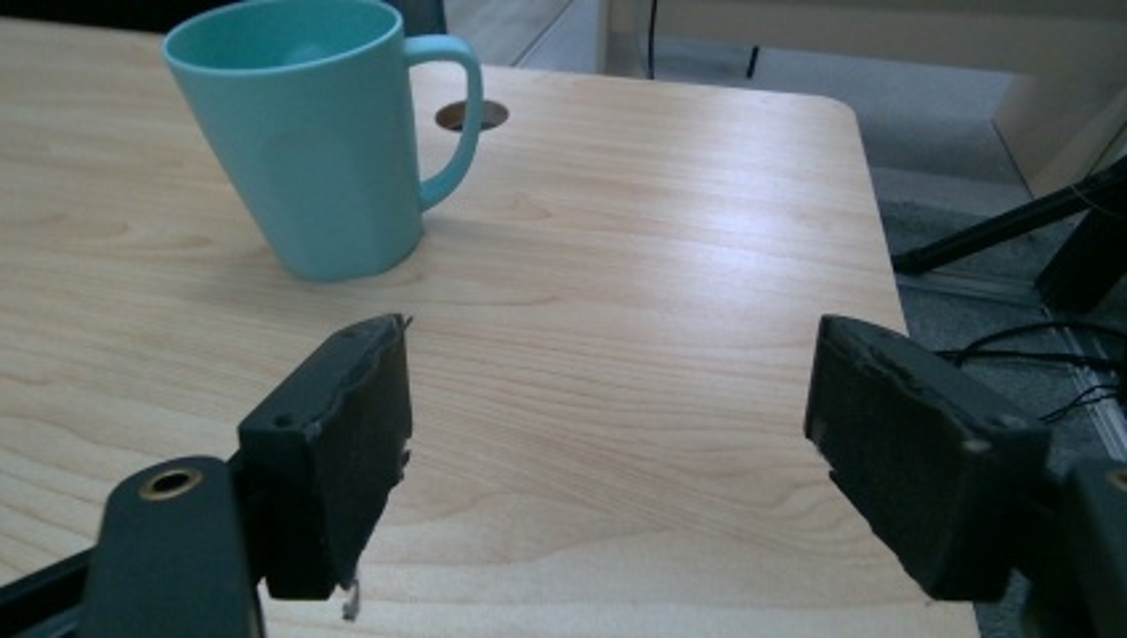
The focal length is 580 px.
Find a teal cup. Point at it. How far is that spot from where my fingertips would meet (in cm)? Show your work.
Where the fingertips would meet: pixel (608, 352), depth ≈ 11.2 cm
Teal cup: pixel (312, 128), depth ≈ 20.9 cm
Ahead = object depth - fingertip depth = 20.9 - 11.2 = 9.7 cm
Right of the fingertips ≈ -10.0 cm
Down from the fingertips ≈ -7.5 cm
Distance = sqrt(ahead^2 + right^2 + down^2) = sqrt(9.7^2 + (-10.0)^2 + (-7.5)^2) = 15.8 cm
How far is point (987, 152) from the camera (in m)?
1.64
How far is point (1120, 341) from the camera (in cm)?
110.1
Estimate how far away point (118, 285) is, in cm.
26.7
